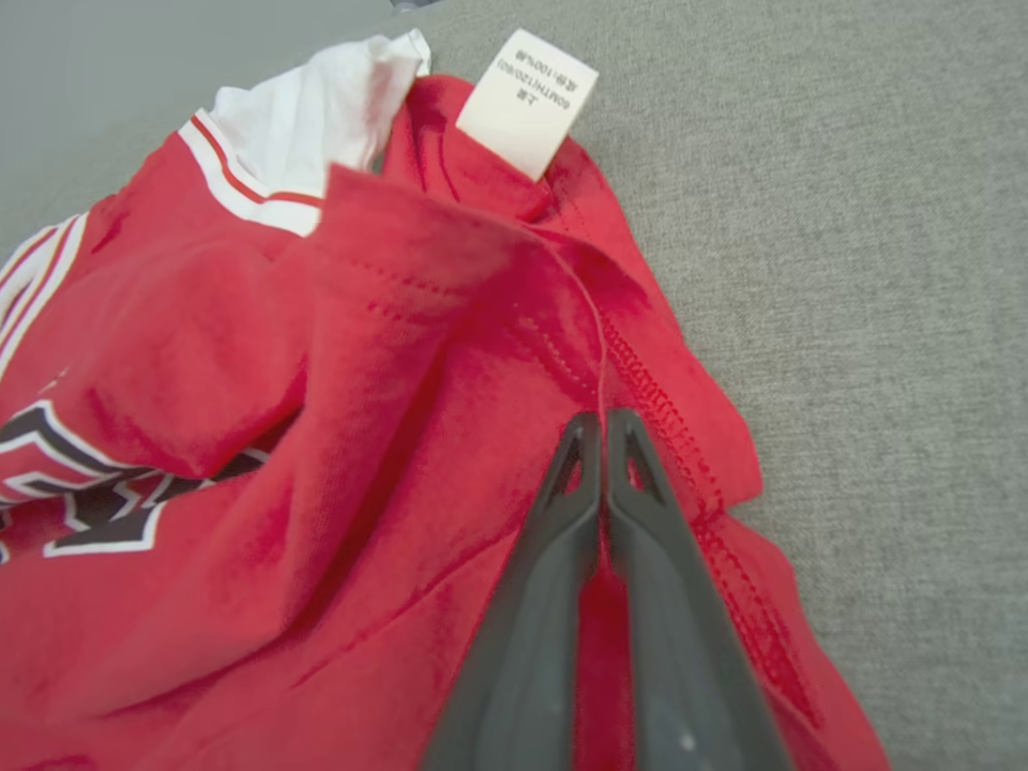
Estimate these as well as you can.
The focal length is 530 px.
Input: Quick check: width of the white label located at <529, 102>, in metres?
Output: 0.027 metres.
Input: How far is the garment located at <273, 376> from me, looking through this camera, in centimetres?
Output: 12.6 centimetres.
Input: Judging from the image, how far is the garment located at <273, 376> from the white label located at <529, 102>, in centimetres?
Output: 9.6 centimetres.
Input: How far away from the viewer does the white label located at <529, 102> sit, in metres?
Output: 0.139 metres.
